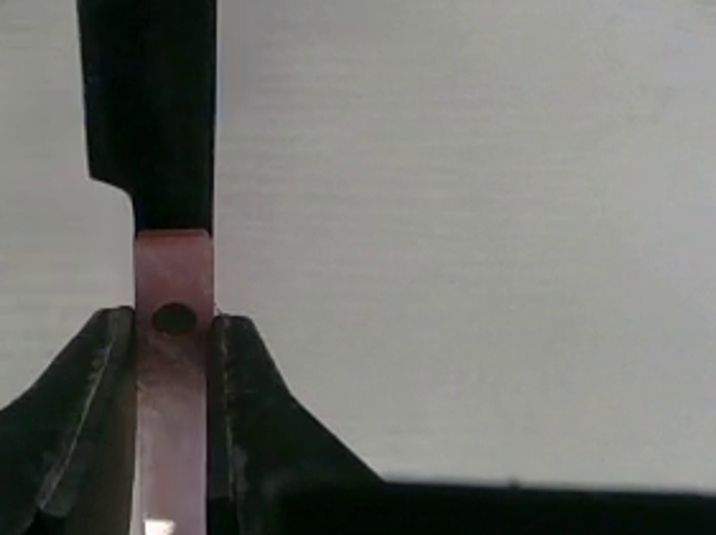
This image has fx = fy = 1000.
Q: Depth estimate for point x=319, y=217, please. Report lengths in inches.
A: 7.8 in
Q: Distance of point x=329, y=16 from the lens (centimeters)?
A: 18.1 cm
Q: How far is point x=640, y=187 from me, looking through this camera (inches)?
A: 8.6 in
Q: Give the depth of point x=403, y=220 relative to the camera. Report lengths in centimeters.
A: 20.4 cm
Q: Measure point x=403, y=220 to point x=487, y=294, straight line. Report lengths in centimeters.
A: 2.8 cm
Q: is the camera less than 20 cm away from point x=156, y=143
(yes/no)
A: Yes
